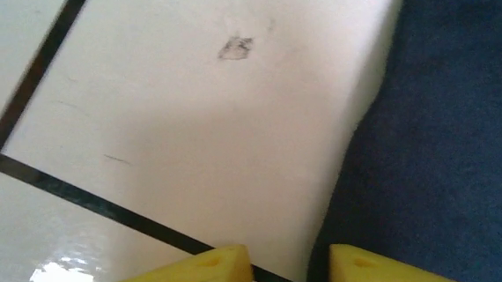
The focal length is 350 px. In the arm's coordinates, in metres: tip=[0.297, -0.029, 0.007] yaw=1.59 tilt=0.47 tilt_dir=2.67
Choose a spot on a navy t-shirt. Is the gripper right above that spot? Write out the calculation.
Navy t-shirt: at (467, 115)
Where the gripper would land: (284, 258)
Gap right in the image: about 0.052 m
Gap up in the image: about 0.039 m
Image right, in the arm's axes = (cos(yaw), sin(yaw)) = (cos(1.59), sin(1.59)) = (-0.019, 1.000)
Image up, in the arm's axes = (-sin(yaw), cos(yaw)) = (-1.000, -0.019)
Move = gap right * image right + gap up * image up = 0.052 * (-0.019, 1.000) + 0.039 * (-1.000, -0.019) = (-0.040, 0.051) m
Goal = tip + move = (0.297, -0.029) + (-0.040, 0.051) = (0.257, 0.022) m
Length of the move = sqrt((-0.040)^2 + 0.051^2) = 0.065 m
Lined up (within 0.02 m)? 0.065 >= 0.02, so no
